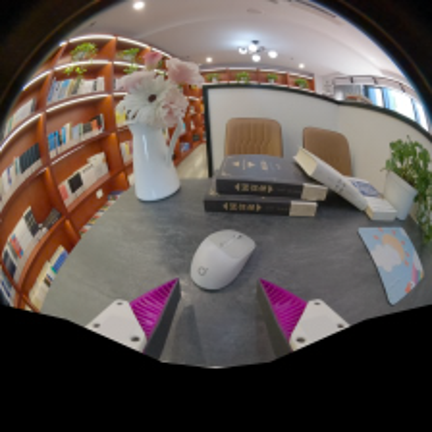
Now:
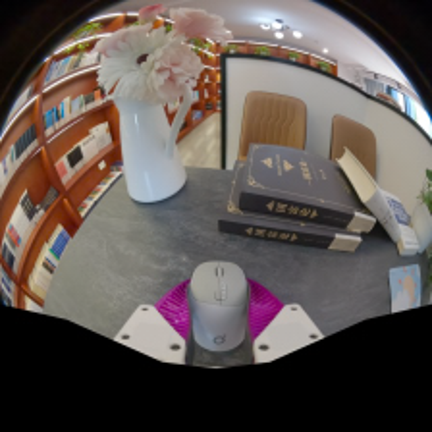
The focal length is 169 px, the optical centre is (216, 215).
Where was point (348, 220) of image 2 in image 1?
[300, 191]
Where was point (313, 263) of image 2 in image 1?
[277, 223]
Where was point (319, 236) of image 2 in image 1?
[276, 203]
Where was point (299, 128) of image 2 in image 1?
[276, 146]
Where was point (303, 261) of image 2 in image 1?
[268, 223]
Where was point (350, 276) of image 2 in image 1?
[313, 231]
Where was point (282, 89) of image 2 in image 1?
[258, 113]
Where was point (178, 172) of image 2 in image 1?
[174, 179]
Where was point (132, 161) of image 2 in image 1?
[141, 169]
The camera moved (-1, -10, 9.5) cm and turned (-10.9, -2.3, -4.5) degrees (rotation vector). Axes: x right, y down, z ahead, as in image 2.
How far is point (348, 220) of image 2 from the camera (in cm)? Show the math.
Same point in image 1: (300, 191)
Lens distortion: too large to triangulate
Estimated depth ≈ 19.3 cm
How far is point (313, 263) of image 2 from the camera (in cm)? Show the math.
Same point in image 1: (277, 223)
Lens distortion: too large to triangulate
Estimated depth ≈ 20.5 cm
